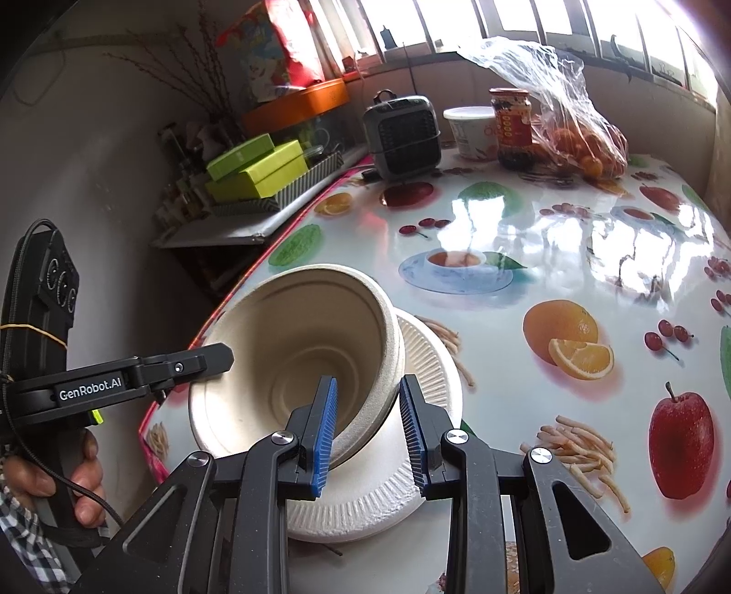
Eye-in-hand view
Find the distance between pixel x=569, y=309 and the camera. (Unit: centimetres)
~18 cm
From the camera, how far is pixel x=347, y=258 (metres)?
~0.32 m
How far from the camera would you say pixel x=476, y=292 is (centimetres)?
~23 cm
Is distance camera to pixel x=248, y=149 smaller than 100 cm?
Yes
